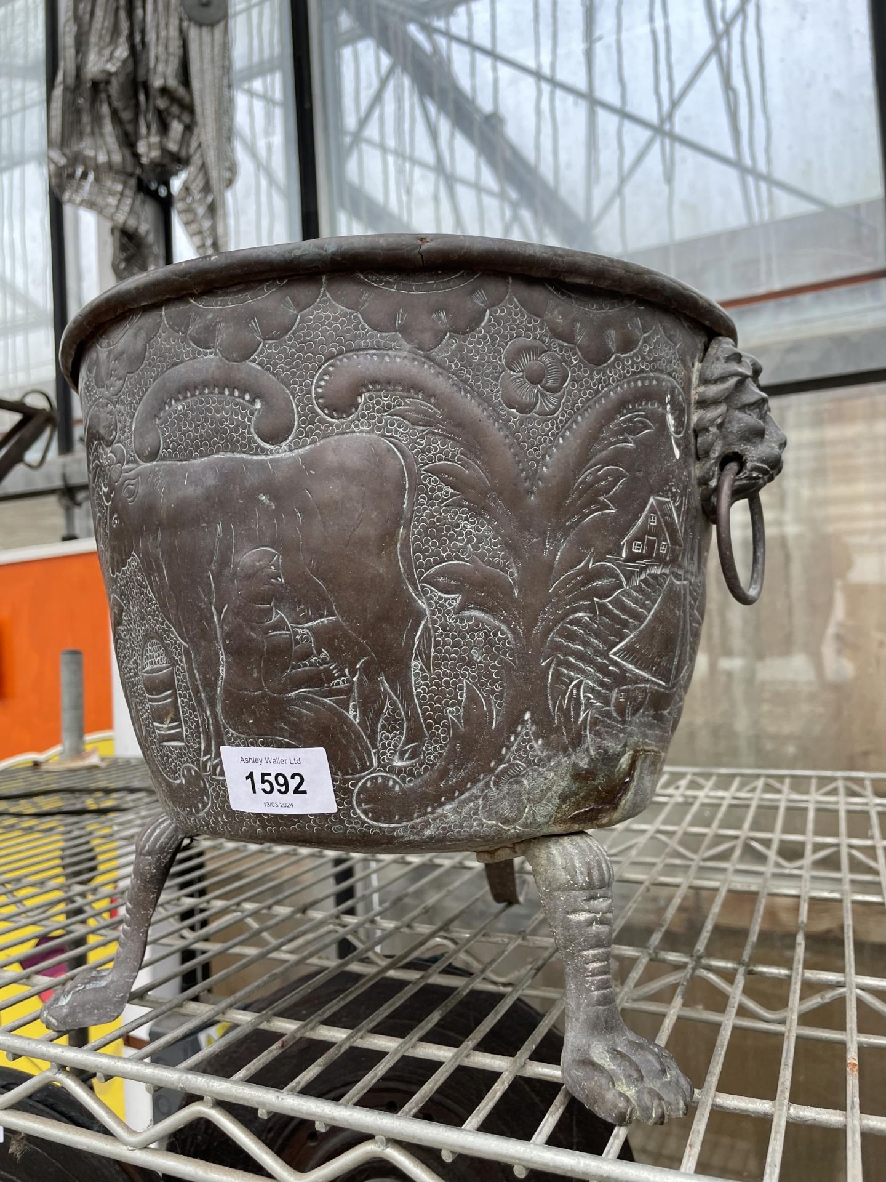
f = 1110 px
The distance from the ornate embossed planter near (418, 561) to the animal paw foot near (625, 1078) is 9 inches.
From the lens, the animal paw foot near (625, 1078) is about 18 inches away.
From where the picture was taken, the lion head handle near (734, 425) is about 22 inches away.
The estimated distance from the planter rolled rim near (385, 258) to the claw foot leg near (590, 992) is 13 inches.
